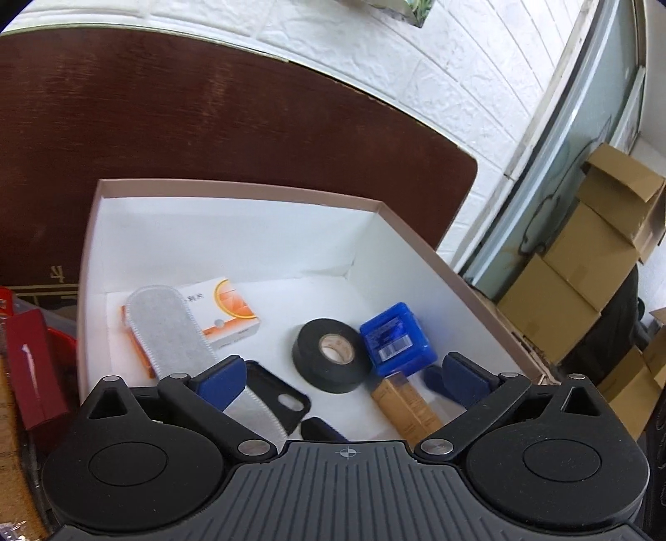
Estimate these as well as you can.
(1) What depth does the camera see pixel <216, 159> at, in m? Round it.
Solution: About 0.23 meters from the camera.
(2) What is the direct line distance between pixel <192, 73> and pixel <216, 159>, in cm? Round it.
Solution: Approximately 8 centimeters.
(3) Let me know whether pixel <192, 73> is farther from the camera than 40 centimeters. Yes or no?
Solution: no
